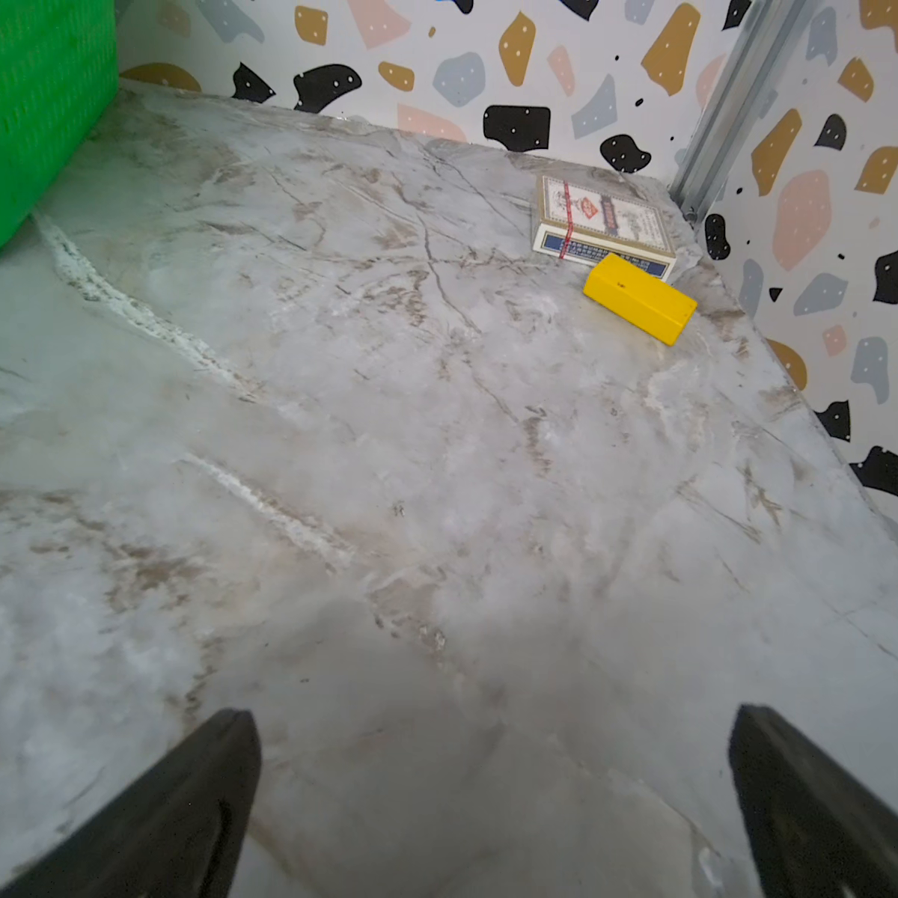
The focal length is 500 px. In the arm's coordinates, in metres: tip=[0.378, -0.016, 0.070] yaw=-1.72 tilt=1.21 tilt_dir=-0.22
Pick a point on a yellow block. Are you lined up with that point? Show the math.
Yellow block: at (638, 299)
Going straight down, the gripper lands at: (458, 793)
Error right in the picture ≈ 0.083 m
Error up in the picture ≈ 0.216 m
Picture right, in the arm's axes = (cos(yaw), sin(yaw)) = (cos(-1.72), sin(-1.72)) = (-0.149, -0.989)
Picture up, in the arm's axes = (-sin(yaw), cos(yaw)) = (0.989, -0.149)
Move = error right · picture right + error up · picture up = 0.083 · (-0.149, -0.989) + 0.216 · (0.989, -0.149) = (0.201, -0.114) m
Target = tip + move = (0.378, -0.016) + (0.201, -0.114) = (0.579, -0.130) m
Distance to move = √(0.201² + (-0.114)²) = 0.231 m
Lined up (within 0.02 m)? 0.231 ≥ 0.02, so no
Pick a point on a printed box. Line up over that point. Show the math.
Printed box: at (602, 223)
Going straight down, the gripper lands at: (458, 793)
Error right in the picture ≈ 0.068 m
Error up in the picture ≈ 0.277 m
Picture right, in the arm's axes = (cos(yaw), sin(yaw)) = (cos(-1.72), sin(-1.72)) = (-0.149, -0.989)
Picture up, in the arm's axes = (-sin(yaw), cos(yaw)) = (0.989, -0.149)
Move = error right · picture right + error up · picture up = 0.068 · (-0.149, -0.989) + 0.277 · (0.989, -0.149) = (0.264, -0.109) m
Target = tip + move = (0.378, -0.016) + (0.264, -0.109) = (0.642, -0.125) m
Distance to move = √(0.264² + (-0.109)²) = 0.286 m
Lined up before moving (within 0.02 m)? 0.286 ≥ 0.02, so no
